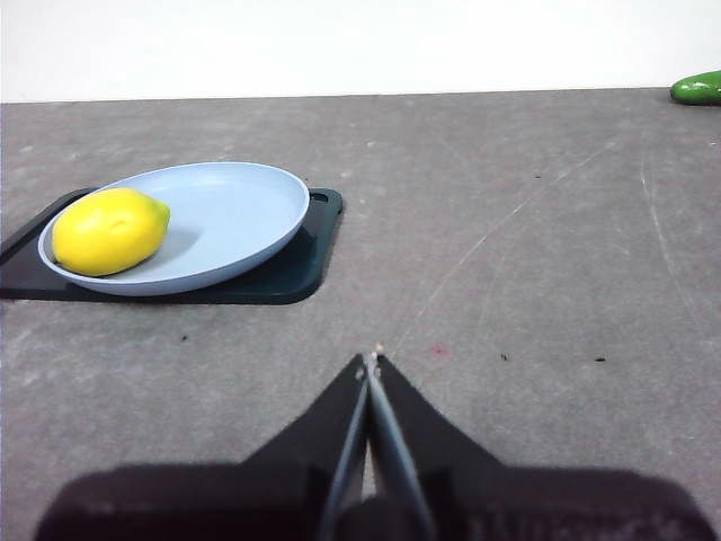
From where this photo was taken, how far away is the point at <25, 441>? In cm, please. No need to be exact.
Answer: 26cm
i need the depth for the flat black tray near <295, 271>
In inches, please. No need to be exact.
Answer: 15in
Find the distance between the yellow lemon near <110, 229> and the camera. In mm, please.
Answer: 342mm
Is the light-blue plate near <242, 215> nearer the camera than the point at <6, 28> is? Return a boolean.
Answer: true
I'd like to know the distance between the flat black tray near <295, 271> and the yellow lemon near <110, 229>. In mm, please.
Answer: 126mm
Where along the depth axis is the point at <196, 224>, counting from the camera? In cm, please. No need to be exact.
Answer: 42cm
